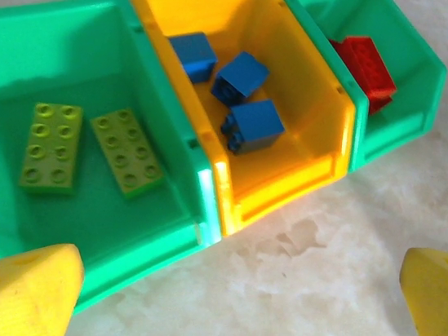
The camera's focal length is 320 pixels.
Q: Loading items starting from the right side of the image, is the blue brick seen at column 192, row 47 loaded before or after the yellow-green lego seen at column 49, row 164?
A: Before
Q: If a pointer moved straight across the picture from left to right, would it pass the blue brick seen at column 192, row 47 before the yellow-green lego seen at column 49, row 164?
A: No
